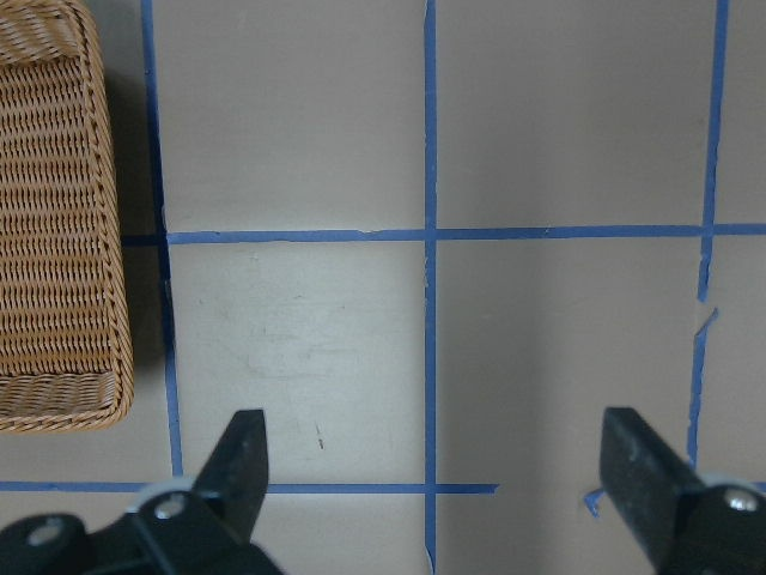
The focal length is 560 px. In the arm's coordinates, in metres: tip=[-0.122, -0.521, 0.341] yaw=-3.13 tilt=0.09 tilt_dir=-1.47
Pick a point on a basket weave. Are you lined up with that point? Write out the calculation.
Basket weave: at (65, 334)
Spot straight below the gripper: (418, 285)
Offset right in the picture ≈ -0.308 m
Offset up in the picture ≈ -0.037 m
Picture right, in the arm's axes = (cos(yaw), sin(yaw)) = (cos(-3.13), sin(-3.13)) = (-1.000, -0.012)
Picture up, in the arm's axes = (-sin(yaw), cos(yaw)) = (0.012, -1.000)
Move = offset right × picture right + offset up × picture up = -0.308 × (-1.000, -0.012) + (-0.037) × (0.012, -1.000) = (0.308, 0.041) m
Target = tip + move = (-0.122, -0.521) + (0.308, 0.041) = (0.186, -0.480) m
Distance to move = √(0.308² + 0.041²) = 0.311 m
Lined up (within 0.02 m)? 0.311 ≥ 0.02, so no
